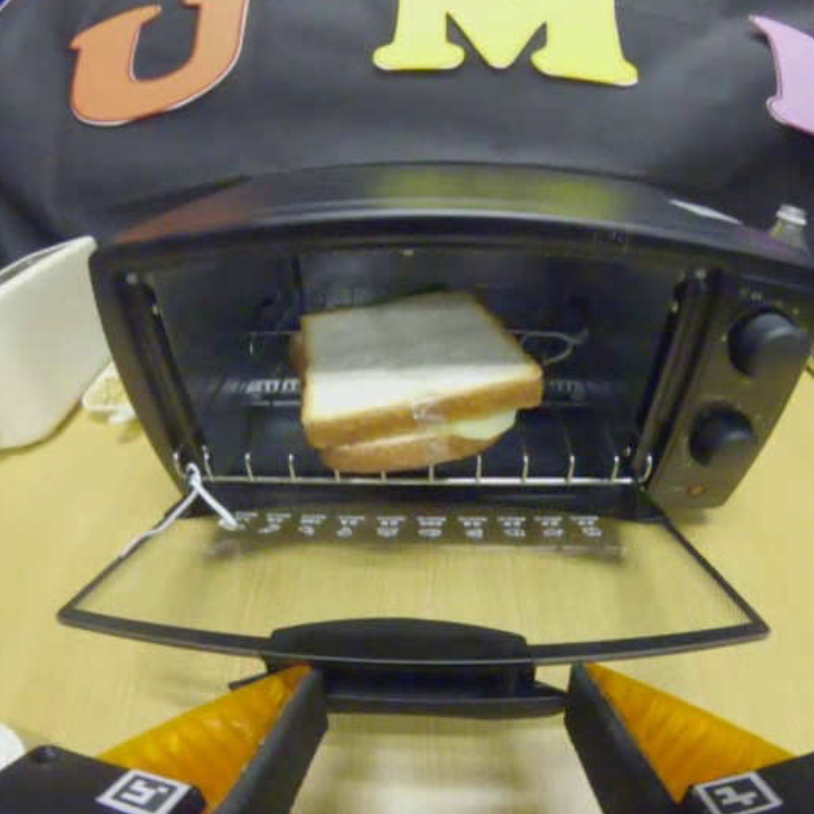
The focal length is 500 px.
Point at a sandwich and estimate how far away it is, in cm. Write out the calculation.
Pixel: (421, 377)
Edges: (302, 401), (534, 362)
Size in the image = √((534 - 302)² + (401 - 362)²) = 235 px
Real size ≈ 10.4 cm
Distance from the camera = focal length · real size / size in the image = 500 · 10.4 / 235 = 22.1 cm
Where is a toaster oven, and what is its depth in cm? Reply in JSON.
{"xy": [663, 307], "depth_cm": 20.3}
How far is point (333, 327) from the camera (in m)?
0.260
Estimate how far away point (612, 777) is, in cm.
9.4
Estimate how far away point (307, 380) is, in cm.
21.9
